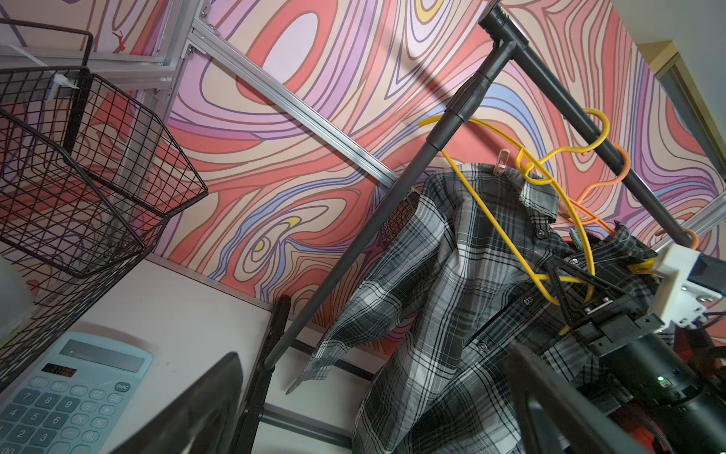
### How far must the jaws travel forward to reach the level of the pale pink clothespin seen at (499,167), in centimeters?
34.1 centimeters or so.

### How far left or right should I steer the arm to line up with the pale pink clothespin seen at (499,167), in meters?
Probably 0.218 meters to the right.

